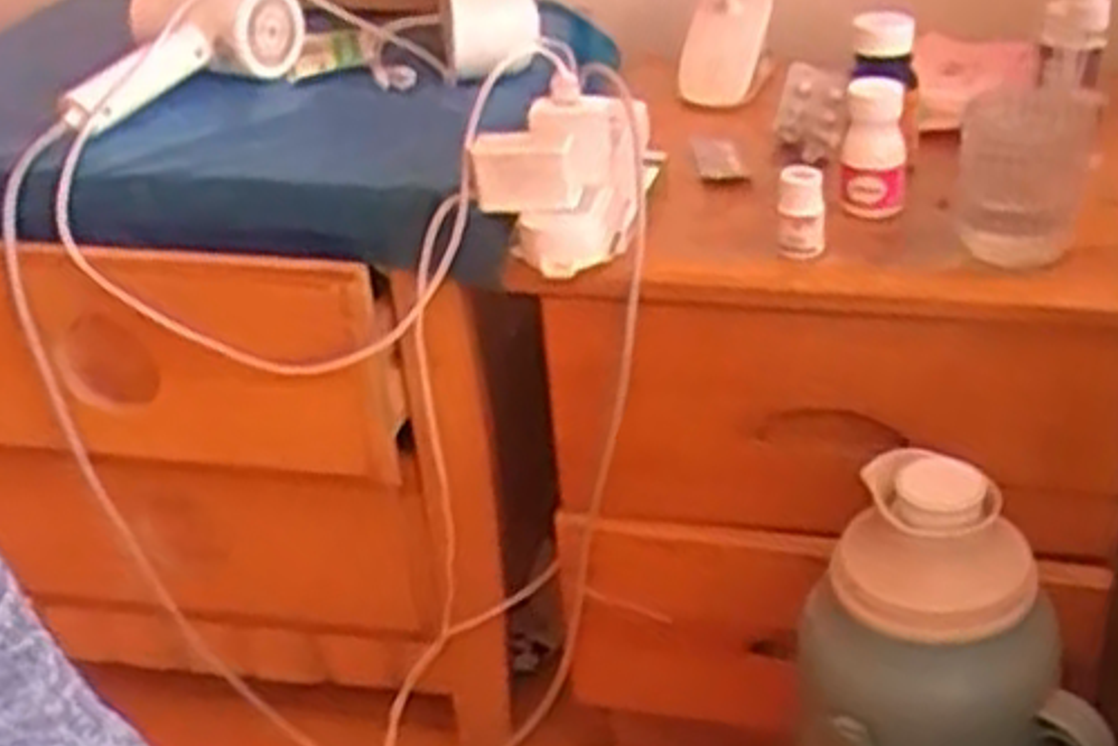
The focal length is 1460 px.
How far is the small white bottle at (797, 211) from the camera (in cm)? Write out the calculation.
Edge pixels: (800, 163), (800, 260)
True size ≈ 5.9 cm
Size in the image = 260 − 163 = 97 px
Depth = focal length × true size / size in the image = 1460 × 5.9 / 97 = 88.8 cm
